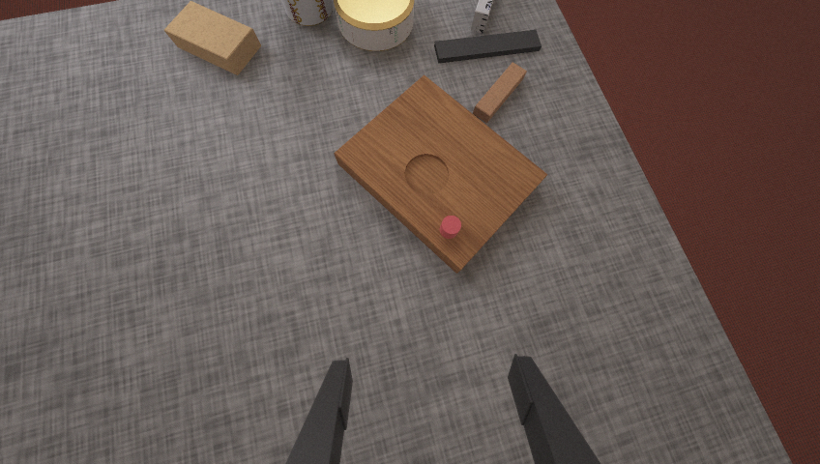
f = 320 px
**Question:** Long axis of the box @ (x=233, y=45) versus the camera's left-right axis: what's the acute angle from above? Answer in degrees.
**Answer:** 27°

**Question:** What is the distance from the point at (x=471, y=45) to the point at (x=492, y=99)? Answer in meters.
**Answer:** 0.08 m

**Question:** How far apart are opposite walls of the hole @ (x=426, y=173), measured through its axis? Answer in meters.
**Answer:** 0.04 m

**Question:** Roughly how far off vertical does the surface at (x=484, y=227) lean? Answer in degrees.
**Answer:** 90°

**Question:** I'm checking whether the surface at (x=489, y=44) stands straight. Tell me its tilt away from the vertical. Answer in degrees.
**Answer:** 90°

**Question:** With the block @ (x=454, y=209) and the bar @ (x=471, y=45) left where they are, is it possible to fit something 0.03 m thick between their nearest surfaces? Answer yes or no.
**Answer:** yes

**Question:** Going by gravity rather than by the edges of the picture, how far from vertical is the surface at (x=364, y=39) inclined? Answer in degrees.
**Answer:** 0°

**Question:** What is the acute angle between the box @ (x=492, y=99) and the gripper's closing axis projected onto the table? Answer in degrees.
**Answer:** 51°

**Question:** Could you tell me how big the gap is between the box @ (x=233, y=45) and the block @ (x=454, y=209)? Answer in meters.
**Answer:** 0.15 m

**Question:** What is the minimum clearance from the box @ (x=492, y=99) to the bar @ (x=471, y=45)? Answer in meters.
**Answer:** 0.02 m

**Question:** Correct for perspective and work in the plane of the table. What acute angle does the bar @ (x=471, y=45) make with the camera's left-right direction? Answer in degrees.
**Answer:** 10°

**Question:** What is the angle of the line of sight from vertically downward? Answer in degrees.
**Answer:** 16°

